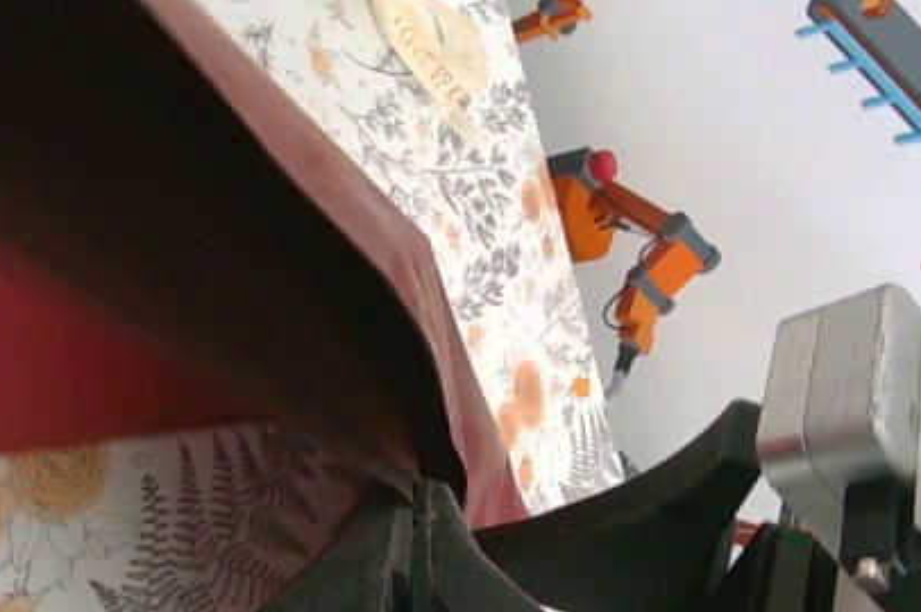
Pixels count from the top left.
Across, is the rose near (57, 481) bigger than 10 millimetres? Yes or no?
Yes
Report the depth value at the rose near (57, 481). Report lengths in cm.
31.5
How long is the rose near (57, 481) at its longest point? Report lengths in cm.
3.3
